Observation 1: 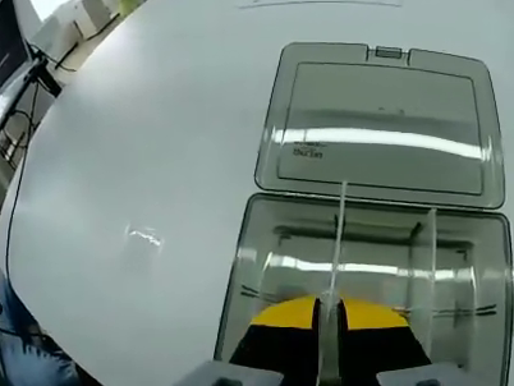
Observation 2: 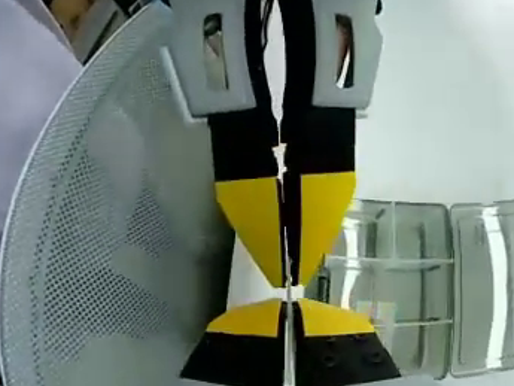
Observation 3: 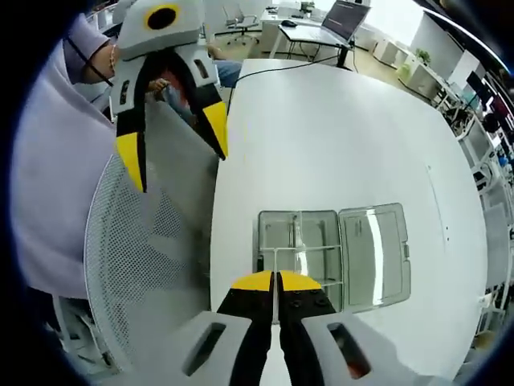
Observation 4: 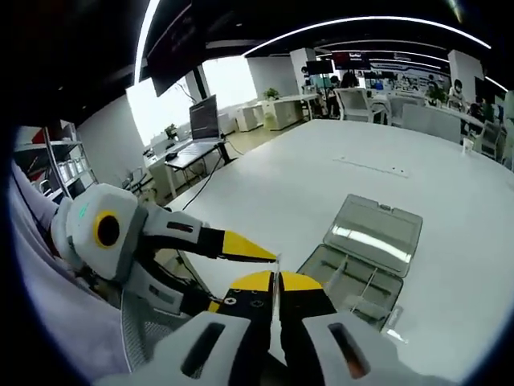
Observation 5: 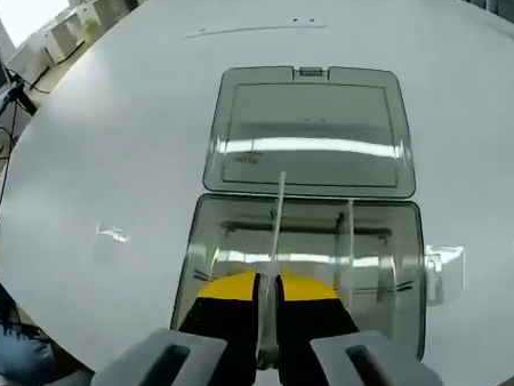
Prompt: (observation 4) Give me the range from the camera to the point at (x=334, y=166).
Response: 56.5 cm

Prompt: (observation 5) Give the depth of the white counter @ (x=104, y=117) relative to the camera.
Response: 33.0 cm

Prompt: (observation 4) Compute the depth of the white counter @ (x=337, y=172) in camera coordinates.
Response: 52.5 cm

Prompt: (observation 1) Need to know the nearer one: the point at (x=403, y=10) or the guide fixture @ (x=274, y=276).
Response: the guide fixture @ (x=274, y=276)

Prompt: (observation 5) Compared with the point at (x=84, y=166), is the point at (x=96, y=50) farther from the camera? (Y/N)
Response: Y

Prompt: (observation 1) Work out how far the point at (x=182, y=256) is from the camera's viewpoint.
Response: 21.6 cm

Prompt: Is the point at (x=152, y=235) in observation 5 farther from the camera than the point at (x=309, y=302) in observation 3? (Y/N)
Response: Y

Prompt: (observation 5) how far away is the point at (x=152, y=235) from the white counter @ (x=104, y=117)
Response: 25.2 cm

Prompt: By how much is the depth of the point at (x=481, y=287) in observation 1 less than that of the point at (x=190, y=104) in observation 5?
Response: 17.8 cm

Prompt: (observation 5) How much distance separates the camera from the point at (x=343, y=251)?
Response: 18.7 cm

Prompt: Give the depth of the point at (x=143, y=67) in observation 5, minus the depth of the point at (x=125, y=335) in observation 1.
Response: 19.0 cm

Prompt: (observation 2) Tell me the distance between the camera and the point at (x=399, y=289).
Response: 27.4 cm

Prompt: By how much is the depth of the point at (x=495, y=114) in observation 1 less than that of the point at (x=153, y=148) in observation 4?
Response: 191.7 cm

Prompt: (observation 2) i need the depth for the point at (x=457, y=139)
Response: 32.9 cm

